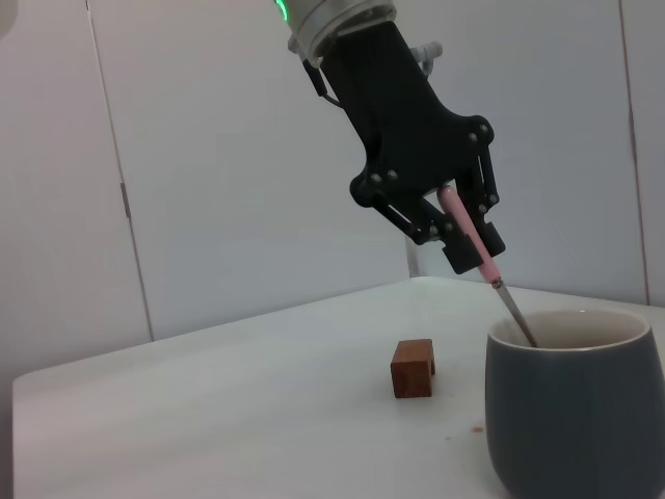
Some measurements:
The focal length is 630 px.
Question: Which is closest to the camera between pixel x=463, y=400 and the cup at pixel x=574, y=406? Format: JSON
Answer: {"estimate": "cup at pixel x=574, y=406"}

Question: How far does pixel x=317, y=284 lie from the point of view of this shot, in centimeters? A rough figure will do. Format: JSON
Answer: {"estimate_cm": 92}

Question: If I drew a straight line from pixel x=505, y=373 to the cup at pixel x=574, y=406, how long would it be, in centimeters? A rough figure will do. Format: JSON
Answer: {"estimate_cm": 4}

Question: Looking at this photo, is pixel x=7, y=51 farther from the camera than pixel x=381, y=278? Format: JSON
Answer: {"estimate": false}

